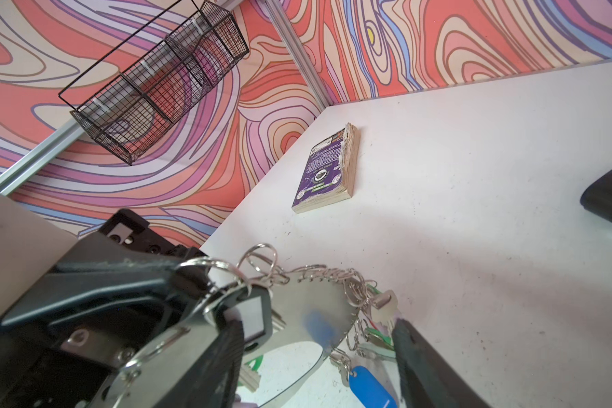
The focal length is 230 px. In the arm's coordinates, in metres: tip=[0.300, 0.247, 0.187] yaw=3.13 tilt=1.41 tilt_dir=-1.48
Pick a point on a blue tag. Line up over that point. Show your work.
Blue tag: at (372, 394)
Going straight down, the gripper lands: below the image
Offset right in the image ≈ -0.037 m
Offset up in the image ≈ 0.021 m
Image right, in the arm's axes = (cos(yaw), sin(yaw)) = (cos(3.13), sin(3.13)) = (-1.000, 0.012)
Image up, in the arm's axes = (-sin(yaw), cos(yaw)) = (-0.012, -1.000)
Move = offset right × image right + offset up × image up = -0.037 × (-1.000, 0.012) + 0.021 × (-0.012, -1.000) = (0.037, -0.021) m
New position = tip + move = (0.300, 0.247) + (0.037, -0.021) = (0.337, 0.226) m
Length of the move = √(0.037² + (-0.021)²) = 0.043 m
Lined up already (within 0.02 m)? 0.043 ≥ 0.02, so no
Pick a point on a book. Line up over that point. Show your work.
Book: at (329, 173)
Going straight down, the gripper lands: below the image
Offset right in the image ≈ -0.046 m
Offset up in the image ≈ 0.349 m
Image right, in the arm's axes = (cos(yaw), sin(yaw)) = (cos(3.13), sin(3.13)) = (-1.000, 0.012)
Image up, in the arm's axes = (-sin(yaw), cos(yaw)) = (-0.012, -1.000)
Move = offset right × image right + offset up × image up = -0.046 × (-1.000, 0.012) + 0.349 × (-0.012, -1.000) = (0.042, -0.350) m
New position = tip + move = (0.300, 0.247) + (0.042, -0.350) = (0.342, -0.103) m
Length of the move = √(0.042² + (-0.350)²) = 0.353 m
Lined up already (within 0.02 m)? 0.353 ≥ 0.02, so no
